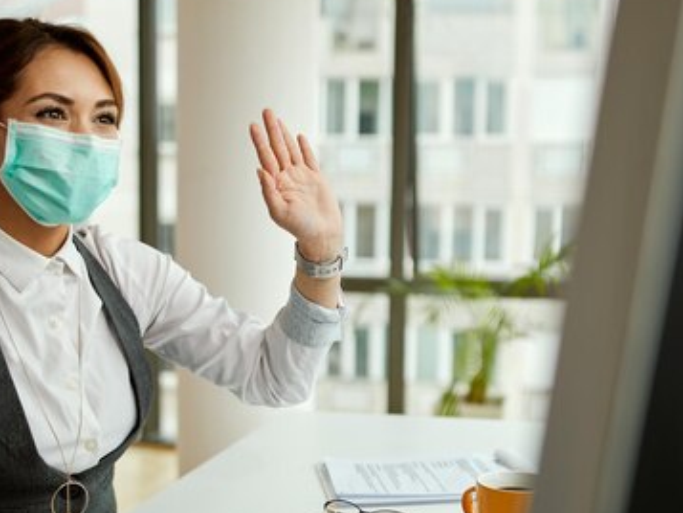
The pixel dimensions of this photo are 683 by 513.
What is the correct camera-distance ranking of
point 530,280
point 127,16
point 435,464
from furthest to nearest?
1. point 127,16
2. point 530,280
3. point 435,464

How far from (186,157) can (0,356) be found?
7.78ft

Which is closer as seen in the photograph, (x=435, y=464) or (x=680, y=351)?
(x=680, y=351)

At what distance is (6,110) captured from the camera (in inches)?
60.4

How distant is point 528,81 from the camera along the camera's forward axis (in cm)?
453

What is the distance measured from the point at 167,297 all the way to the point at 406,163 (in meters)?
2.98

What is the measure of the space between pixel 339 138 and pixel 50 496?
3.50m

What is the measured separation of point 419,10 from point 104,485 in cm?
352

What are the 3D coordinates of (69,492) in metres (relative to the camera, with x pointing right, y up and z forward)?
(-0.38, -0.33, 1.39)

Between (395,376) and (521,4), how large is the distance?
5.88 feet

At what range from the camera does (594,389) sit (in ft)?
1.02

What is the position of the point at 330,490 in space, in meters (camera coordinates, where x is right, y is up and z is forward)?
(-0.02, -0.34, 1.44)

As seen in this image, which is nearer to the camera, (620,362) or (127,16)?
(620,362)

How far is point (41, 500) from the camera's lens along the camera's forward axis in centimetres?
136

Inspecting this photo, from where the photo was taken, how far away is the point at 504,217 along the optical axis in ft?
15.2

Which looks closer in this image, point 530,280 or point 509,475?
point 509,475

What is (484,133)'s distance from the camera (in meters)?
4.59

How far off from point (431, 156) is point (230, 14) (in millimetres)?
1414

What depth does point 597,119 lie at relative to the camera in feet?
1.02

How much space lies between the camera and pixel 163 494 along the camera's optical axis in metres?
1.41

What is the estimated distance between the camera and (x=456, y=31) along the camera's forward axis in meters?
4.58

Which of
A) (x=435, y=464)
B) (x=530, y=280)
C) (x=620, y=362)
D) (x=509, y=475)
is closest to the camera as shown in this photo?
(x=620, y=362)

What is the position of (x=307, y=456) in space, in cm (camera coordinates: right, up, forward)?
(-6, -33, 164)
